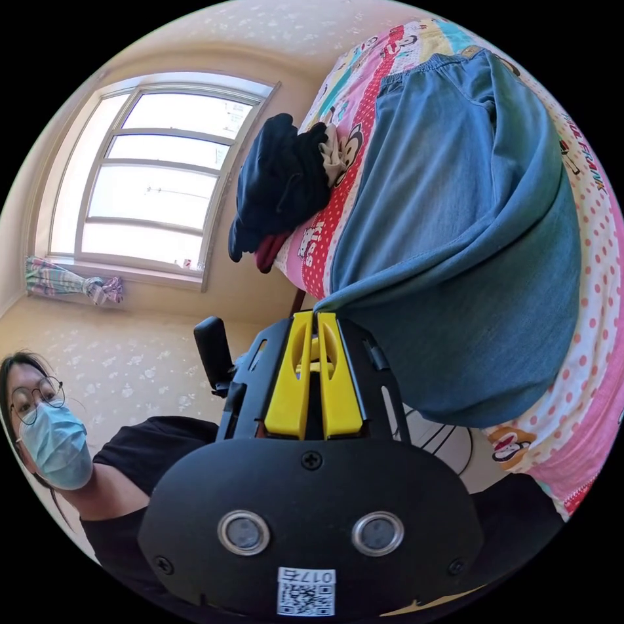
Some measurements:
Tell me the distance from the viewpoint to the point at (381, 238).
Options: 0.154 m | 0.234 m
0.234 m
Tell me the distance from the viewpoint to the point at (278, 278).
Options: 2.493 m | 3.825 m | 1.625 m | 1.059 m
1.625 m
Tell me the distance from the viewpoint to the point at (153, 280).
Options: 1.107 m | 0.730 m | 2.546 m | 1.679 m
1.107 m
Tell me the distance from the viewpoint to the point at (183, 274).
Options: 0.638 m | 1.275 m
1.275 m
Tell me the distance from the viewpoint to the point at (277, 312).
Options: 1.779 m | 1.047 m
1.779 m
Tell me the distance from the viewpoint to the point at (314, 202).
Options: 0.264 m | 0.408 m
0.408 m
